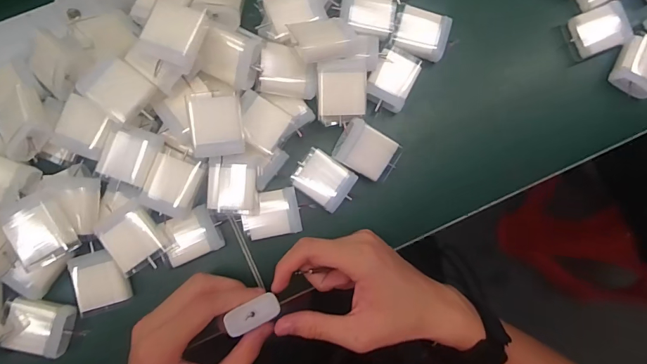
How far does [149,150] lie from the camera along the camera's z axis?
13.35 inches

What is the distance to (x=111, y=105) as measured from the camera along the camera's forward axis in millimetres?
316

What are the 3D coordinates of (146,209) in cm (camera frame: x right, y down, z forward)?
(-15.2, 2.3, 34.2)

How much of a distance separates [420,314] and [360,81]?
199 millimetres

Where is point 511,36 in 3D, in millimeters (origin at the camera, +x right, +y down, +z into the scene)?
(204, -157, 431)

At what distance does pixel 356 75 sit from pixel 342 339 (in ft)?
0.699

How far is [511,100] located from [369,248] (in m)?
0.267

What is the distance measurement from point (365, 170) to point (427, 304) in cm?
12.5

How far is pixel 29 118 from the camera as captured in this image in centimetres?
32.7

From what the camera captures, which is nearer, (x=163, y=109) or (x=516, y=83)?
(x=163, y=109)

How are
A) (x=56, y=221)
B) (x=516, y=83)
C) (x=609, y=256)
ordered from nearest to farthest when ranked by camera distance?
(x=56, y=221), (x=516, y=83), (x=609, y=256)

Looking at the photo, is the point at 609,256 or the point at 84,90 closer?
the point at 84,90

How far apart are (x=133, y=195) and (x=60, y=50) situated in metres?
0.135

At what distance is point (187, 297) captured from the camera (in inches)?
12.27

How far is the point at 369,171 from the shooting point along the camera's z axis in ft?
1.183

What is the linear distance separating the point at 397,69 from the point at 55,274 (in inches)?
13.91

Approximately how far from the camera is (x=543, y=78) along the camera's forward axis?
0.426 m

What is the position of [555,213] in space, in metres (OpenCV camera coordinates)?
(0.584, 0.079, 1.001)

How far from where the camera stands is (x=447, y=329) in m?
0.331

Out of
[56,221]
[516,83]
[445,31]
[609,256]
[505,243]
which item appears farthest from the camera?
[505,243]

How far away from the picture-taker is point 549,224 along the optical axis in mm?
1019

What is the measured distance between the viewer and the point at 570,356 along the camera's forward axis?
1.072 meters
